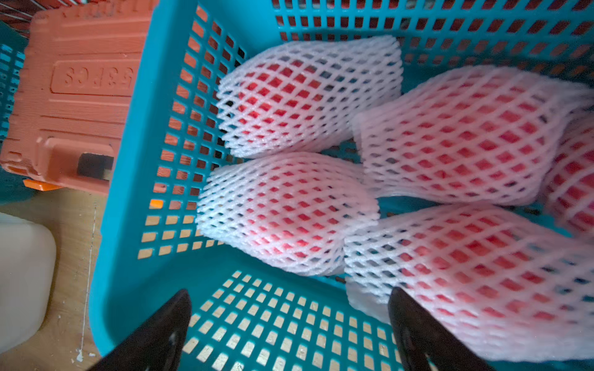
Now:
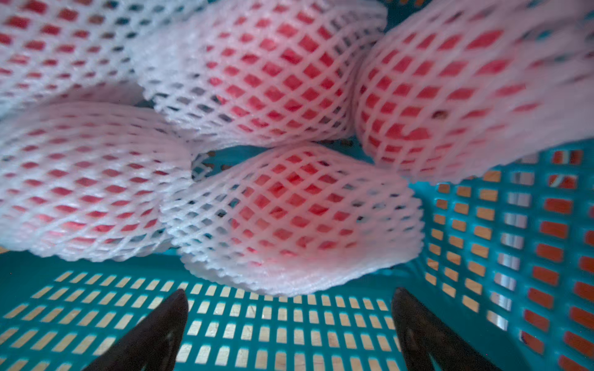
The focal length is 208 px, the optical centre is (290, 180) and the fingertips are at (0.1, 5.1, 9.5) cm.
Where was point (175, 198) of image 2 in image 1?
[355, 233]
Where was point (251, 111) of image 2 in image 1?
[453, 175]
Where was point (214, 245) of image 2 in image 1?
[392, 284]
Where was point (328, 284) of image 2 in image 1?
[519, 357]
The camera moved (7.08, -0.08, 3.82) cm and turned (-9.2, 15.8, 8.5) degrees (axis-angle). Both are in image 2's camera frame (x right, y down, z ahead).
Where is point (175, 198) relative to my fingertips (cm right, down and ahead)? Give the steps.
Match in image 1: (355, 233)
Lens distortion: small
With the camera's turn undone = (355, 233) rotated by (9.2, -15.8, -8.5) degrees = (299, 192)
Disparity in x = 299 - 175 = 124 px
Pixels from centre = 299 - 290 = 9 px
Depth = (focal length * move right - pixels from centre * move ahead) / disparity = (208 * 7.08 - 9 * 3.82) / 124 = (1472.64 - 34.38) / 124 = 1438.26 / 124 = 11.6 cm
Right of the camera = (x - centre x) * depth / focal length = (175 - 290) * 11.6 / 208 = -6.4 cm
Down from the camera = (y - centre y) * depth / focal length = (198 - 180) * 11.6 / 208 = 1.0 cm
From the fingertips = (right, down, depth) - fingertips = (-6.4, 1.0, 11.6) - (0.1, 5.1, 9.5) = (-6.5, -4.1, 2.1) cm
Between the fingers? no
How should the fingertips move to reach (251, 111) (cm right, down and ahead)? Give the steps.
Match in image 1: (453, 175)
Lens distortion: small
With the camera's turn undone = (453, 175) rotated by (9.2, -15.8, -8.5) degrees = (374, 127)
Disparity in x = 374 - 251 = 123 px
Pixels from centre = 374 - 290 = 84 px
Depth = (focal length * move right - pixels from centre * move ahead) / disparity = (208 * 7.08 - 84 * 3.82) / 123 = (1472.64 - 320.88) / 123 = 1151.76 / 123 = 9.4 cm
Right of the camera: about -1.7 cm
Down from the camera: about -2.9 cm
From the fingertips = (right, down, depth) - fingertips = (-1.7, -2.9, 9.4) - (0.1, 5.1, 9.5) = (-1.8, -8.0, -0.1) cm
Between the fingers? no
